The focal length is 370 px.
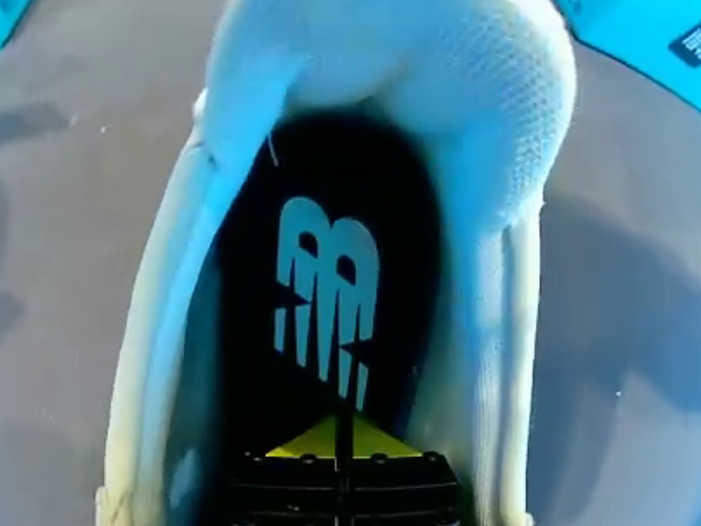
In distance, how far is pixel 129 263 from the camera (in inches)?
5.05

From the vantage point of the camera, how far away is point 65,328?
11.9 centimetres

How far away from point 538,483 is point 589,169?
0.175 meters

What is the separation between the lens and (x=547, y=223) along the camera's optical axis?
0.537 feet

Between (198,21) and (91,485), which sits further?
(198,21)

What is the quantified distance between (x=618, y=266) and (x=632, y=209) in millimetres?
45

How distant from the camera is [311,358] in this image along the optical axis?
9.5 cm

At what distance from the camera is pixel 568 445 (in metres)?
0.149

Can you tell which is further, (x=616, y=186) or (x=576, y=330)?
(x=616, y=186)

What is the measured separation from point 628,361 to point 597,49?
0.755ft

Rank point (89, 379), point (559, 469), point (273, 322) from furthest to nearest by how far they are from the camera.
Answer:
point (559, 469) → point (89, 379) → point (273, 322)

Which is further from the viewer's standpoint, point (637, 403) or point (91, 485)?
point (637, 403)

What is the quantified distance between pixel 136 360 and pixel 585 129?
0.800ft

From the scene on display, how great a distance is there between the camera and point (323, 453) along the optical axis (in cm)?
7.8

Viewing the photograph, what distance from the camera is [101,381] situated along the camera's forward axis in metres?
0.119

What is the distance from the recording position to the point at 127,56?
14.1 centimetres

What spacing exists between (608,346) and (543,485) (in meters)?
0.082

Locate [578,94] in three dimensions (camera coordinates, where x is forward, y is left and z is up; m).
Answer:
(0.186, -0.148, 0.112)

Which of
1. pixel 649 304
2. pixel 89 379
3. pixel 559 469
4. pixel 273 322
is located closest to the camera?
pixel 273 322

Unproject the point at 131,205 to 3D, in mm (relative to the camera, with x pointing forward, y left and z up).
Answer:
(132, 91, 25)

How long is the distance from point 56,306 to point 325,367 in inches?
4.82

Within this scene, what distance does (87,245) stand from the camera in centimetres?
12.6

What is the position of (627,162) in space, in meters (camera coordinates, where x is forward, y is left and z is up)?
(0.186, -0.184, 0.070)
